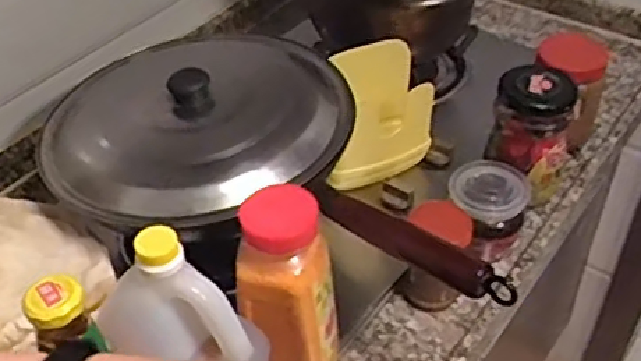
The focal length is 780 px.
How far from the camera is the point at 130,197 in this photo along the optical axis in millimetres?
778

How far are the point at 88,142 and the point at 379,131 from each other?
35.4 cm

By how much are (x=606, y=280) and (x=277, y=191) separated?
52.11 inches

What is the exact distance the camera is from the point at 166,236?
557 millimetres

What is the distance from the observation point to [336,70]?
2.905 ft

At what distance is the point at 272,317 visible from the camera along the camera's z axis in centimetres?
67.3

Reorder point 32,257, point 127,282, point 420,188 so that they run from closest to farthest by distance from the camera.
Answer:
point 127,282
point 32,257
point 420,188

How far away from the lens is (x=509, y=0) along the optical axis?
141.6cm

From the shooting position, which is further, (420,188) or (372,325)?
(420,188)

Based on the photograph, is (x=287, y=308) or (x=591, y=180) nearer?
(x=287, y=308)

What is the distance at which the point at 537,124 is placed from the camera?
2.896 feet

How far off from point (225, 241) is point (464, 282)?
24.0 centimetres

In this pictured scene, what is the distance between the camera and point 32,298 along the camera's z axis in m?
0.494

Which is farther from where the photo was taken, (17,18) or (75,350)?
(17,18)

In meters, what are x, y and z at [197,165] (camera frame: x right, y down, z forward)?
(-0.122, -0.015, 0.764)

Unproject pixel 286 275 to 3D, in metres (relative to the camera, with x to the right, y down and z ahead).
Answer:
(-0.029, 0.079, 0.650)

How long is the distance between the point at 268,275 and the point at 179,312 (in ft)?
0.310

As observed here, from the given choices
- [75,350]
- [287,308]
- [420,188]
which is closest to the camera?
[75,350]

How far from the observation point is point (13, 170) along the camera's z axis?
0.993 m

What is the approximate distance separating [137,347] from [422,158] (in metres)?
0.529

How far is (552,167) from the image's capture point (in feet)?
3.028

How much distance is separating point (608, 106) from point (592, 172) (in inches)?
5.56

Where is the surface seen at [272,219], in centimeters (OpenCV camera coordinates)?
(-3.9, 3.2, 63.4)
